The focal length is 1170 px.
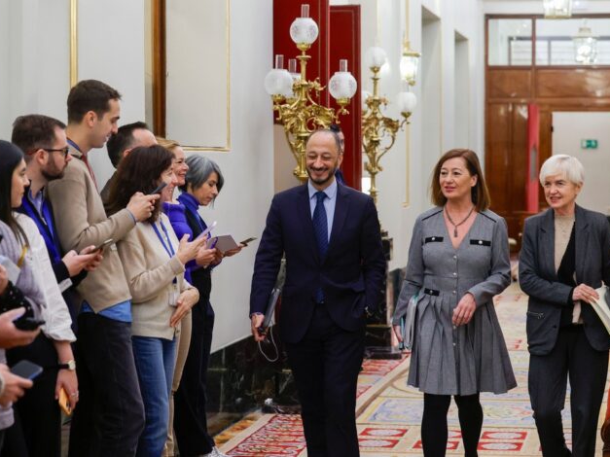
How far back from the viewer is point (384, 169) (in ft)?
40.9

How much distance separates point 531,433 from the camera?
288 inches

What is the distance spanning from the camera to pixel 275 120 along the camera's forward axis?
854 cm

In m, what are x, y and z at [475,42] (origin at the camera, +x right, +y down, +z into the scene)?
(2.88, -3.15, 19.74)

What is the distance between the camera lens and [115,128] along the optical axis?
4959mm

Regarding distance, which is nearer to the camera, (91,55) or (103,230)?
(103,230)

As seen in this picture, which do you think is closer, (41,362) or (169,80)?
(41,362)

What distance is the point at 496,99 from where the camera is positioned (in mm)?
20965

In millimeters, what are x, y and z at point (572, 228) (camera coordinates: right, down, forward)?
(1265, 2, 5503)

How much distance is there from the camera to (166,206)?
19.6 feet

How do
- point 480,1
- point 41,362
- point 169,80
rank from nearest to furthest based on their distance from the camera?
point 41,362 < point 169,80 < point 480,1

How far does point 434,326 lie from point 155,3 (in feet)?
11.0

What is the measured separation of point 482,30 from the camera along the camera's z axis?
20.8m

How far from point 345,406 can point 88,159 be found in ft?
5.44

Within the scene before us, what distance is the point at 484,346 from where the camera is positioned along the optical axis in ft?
17.8

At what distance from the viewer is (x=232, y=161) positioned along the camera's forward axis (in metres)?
7.68

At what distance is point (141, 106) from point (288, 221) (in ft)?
3.48

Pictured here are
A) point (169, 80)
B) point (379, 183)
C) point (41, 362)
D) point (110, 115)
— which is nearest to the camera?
point (41, 362)

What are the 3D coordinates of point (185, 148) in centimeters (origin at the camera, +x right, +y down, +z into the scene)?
(-73, -49, 713)

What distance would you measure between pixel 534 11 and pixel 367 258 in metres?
16.2

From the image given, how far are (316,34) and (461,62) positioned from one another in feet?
37.4

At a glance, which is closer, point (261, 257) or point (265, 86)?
point (261, 257)

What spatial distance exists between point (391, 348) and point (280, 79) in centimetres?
357
